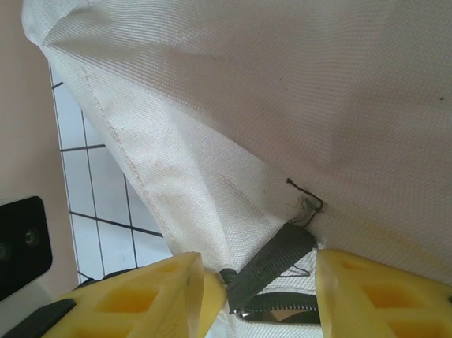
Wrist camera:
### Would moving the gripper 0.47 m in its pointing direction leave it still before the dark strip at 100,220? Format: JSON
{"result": false}

